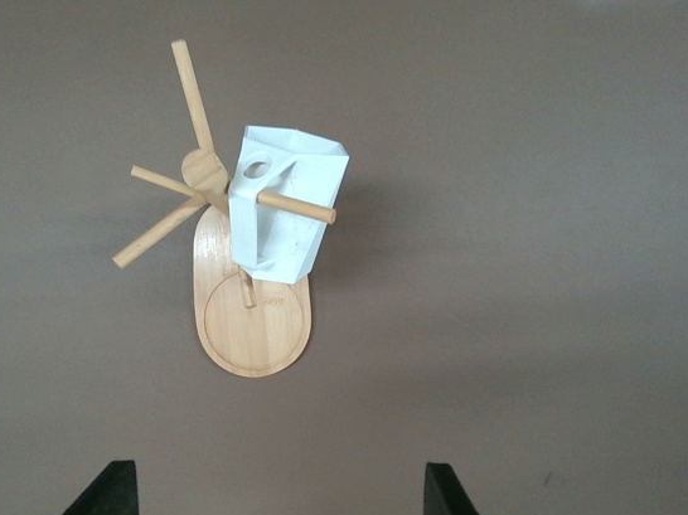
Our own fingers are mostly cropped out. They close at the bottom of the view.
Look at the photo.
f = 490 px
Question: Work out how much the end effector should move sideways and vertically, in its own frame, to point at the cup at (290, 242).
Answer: left: 0.5 cm, then up: 9.2 cm

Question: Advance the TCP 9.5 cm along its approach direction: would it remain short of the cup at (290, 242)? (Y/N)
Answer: Y

